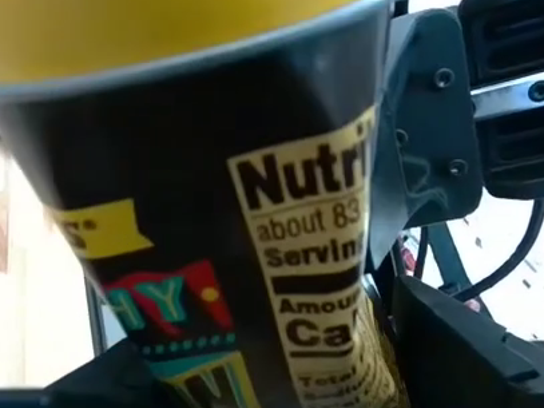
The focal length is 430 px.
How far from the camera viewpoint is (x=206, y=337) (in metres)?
0.062

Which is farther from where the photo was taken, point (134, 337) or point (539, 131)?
point (539, 131)

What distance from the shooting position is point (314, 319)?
2.40 inches

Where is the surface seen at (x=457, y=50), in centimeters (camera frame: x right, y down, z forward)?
(4.3, -3.6, 10.2)

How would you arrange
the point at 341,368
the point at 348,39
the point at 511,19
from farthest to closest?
the point at 511,19 → the point at 341,368 → the point at 348,39

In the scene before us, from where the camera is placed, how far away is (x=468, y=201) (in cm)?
11.7

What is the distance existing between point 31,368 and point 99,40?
15.36 inches

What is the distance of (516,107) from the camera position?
11.8cm

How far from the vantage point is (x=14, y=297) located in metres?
0.384

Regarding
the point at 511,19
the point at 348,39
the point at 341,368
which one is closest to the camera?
the point at 348,39

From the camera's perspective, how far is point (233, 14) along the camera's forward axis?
0.138 feet

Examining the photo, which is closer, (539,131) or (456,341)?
(456,341)

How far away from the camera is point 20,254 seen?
16.74 inches

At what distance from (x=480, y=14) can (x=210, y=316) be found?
0.106 meters

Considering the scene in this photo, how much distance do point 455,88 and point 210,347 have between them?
8.4 centimetres

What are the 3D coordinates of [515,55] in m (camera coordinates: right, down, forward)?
(0.064, -0.039, 0.116)

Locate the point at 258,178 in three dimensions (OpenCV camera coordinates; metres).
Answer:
(-0.002, -0.003, 0.050)

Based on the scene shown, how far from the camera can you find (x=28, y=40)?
0.138ft

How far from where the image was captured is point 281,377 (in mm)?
67

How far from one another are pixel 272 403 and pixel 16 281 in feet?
1.349

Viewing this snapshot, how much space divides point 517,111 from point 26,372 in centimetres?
38.6

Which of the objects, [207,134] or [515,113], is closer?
[207,134]

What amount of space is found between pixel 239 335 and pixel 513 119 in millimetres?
100
